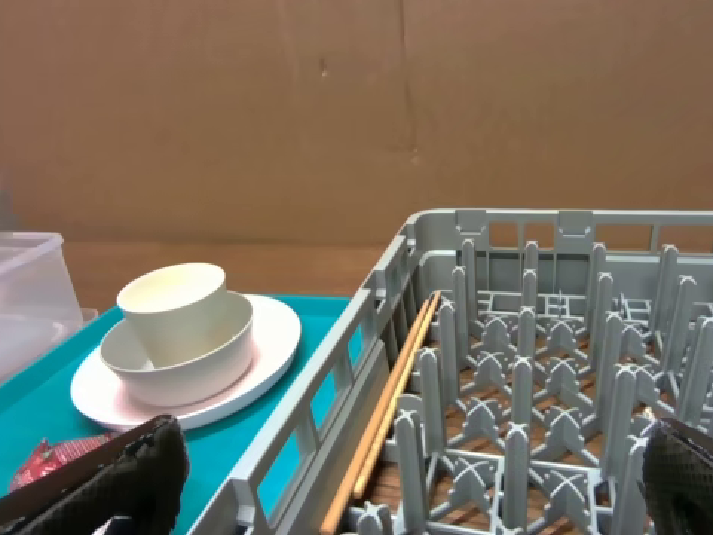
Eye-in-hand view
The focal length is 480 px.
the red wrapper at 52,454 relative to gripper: 24 centimetres to the left, then 17 centimetres down, then 16 centimetres forward
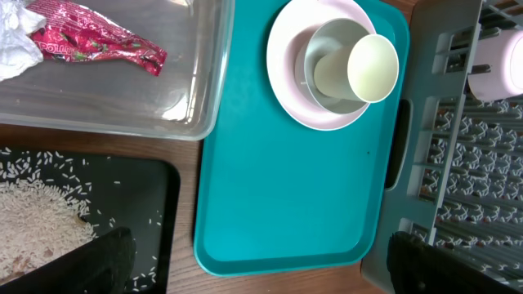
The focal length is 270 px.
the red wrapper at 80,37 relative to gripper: 17 centimetres to the left, then 6 centimetres up, then 20 centimetres forward
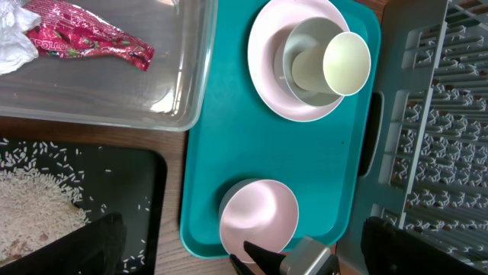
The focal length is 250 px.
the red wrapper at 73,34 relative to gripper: 17 centimetres to the left, then 6 centimetres up, then 19 centimetres forward
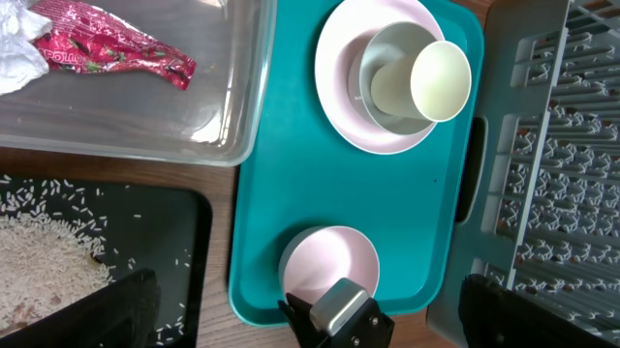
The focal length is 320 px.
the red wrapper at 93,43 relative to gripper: 17 centimetres to the left, then 6 centimetres up, then 19 centimetres forward
